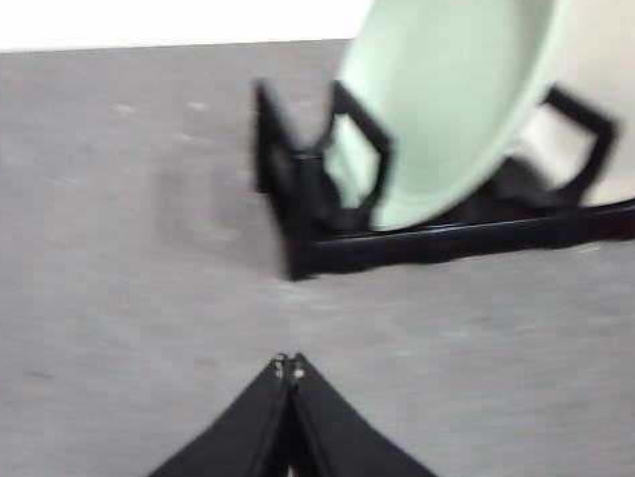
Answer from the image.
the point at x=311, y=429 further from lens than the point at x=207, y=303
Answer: No
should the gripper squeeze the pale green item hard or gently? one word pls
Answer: Gently
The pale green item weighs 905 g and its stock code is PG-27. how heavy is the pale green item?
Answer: It weighs 905 g.
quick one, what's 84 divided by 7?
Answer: It's 12
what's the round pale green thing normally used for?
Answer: It's normally used for serving or eating food.
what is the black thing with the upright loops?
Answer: It's a dish rack.
